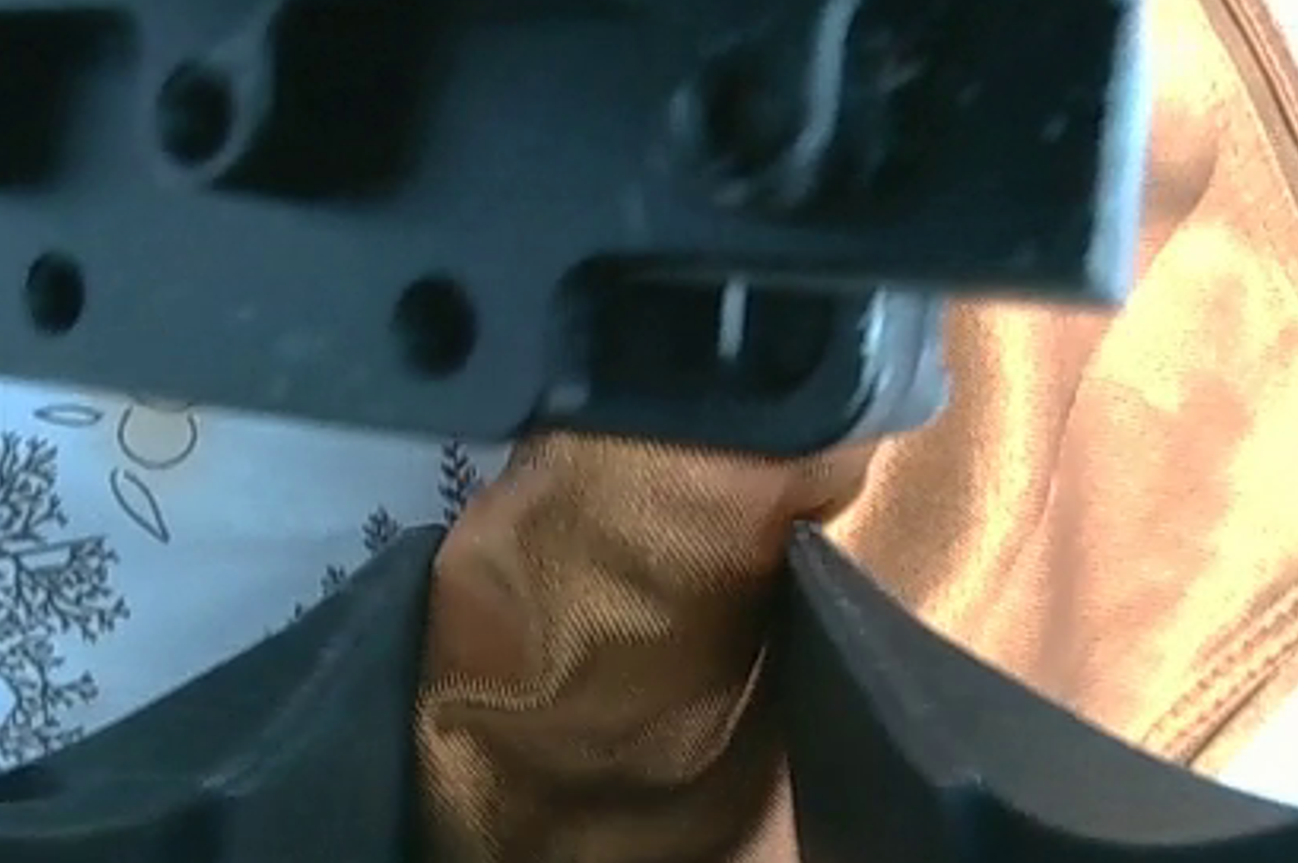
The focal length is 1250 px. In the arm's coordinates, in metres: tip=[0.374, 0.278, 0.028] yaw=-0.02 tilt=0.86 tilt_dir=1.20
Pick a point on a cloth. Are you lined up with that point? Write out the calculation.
Cloth: pixel (1172, 490)
Where the gripper would land if lowered vertically: (608, 555)
Gap right in the picture ≈ 0.102 m
Gap up in the picture ≈ 0.000 m
Picture right, in the arm's axes = (cos(yaw), sin(yaw)) = (cos(-0.02), sin(-0.02)) = (1.000, -0.020)
Picture up, in the arm's axes = (-sin(yaw), cos(yaw)) = (0.020, 1.000)
Move = gap right × picture right + gap up × picture up = 0.102 × (1.000, -0.020) + 0.000 × (0.020, 1.000) = (0.102, -0.002) m
Target = tip + move = (0.374, 0.278) + (0.102, -0.002) = (0.476, 0.276) m
Distance to move = √(0.102² + (-0.002)²) = 0.102 m
Lined up (within 0.02 m)? 0.102 ≥ 0.02, so no
